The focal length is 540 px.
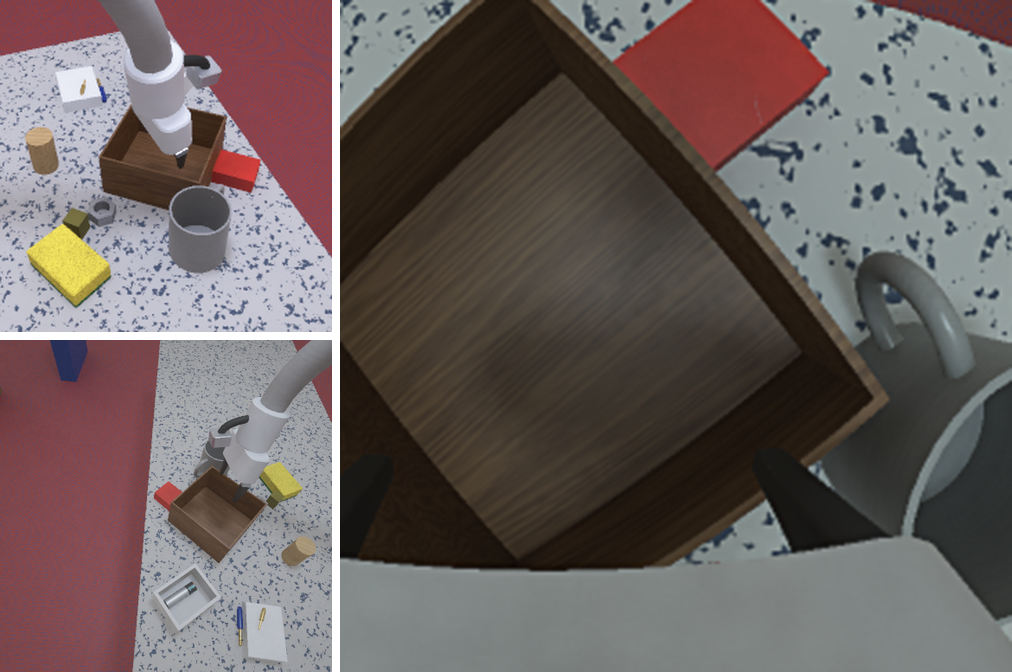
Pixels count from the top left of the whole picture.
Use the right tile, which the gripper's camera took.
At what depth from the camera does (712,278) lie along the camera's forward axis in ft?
0.684

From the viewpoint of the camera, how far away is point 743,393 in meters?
0.214

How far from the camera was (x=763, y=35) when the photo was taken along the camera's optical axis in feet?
0.571

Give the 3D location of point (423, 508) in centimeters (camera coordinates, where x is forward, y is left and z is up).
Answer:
(18.9, 9.6, -7.0)

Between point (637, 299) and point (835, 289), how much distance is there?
0.262 feet

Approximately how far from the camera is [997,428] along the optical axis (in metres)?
0.205

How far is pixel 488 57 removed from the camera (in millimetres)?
147

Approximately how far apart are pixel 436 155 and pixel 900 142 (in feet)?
0.610

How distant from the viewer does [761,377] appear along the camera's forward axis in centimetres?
21.4

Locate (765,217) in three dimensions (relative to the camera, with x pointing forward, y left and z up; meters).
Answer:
(0.209, -0.036, 0.046)

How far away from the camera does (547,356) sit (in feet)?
0.692

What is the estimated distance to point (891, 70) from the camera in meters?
0.202

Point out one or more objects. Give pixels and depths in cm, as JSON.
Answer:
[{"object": "block", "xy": [722, 70], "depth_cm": 17.6}, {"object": "mug", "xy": [997, 466], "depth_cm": 19.8}, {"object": "bin", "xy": [526, 315], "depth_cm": 20.9}]
